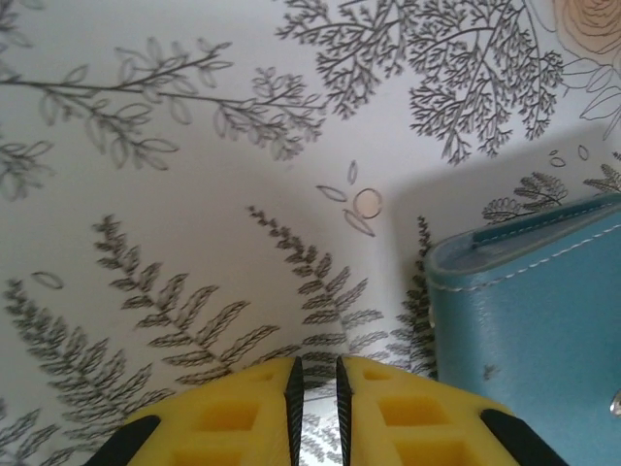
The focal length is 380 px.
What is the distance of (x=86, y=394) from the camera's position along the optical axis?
78 millimetres

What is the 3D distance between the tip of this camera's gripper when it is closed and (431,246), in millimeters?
43

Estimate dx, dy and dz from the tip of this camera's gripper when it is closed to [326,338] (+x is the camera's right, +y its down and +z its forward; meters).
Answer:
(0.001, -0.008, 0.001)

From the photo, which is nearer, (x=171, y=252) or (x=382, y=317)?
(x=171, y=252)

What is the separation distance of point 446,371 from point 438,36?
7.8 cm

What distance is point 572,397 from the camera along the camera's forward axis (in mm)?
89

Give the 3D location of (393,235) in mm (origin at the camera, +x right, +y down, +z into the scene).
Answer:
(20, 0, 95)

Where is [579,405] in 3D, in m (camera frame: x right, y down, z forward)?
(0.064, 0.041, 0.090)

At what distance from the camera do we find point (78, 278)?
73 millimetres

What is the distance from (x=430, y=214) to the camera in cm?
9.7

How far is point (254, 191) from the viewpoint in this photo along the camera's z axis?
0.266ft

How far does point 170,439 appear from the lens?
0.057m

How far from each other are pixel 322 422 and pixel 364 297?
3.6 centimetres

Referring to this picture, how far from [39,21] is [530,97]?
11.1 centimetres

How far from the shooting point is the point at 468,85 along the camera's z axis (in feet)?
0.306

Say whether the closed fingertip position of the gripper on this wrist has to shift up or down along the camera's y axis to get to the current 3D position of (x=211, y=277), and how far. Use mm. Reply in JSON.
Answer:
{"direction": "up", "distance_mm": 25}

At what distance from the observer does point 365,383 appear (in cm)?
7.3

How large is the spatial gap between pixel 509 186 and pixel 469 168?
0.016 metres

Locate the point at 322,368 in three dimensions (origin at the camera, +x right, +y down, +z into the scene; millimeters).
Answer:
(2, 34, 96)

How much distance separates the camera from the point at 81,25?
0.065 metres

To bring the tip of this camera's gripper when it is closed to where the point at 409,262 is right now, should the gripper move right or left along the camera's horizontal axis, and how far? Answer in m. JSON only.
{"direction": "right", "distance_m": 0.023}

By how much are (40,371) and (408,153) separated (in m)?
0.092

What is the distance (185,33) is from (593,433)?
0.429 ft
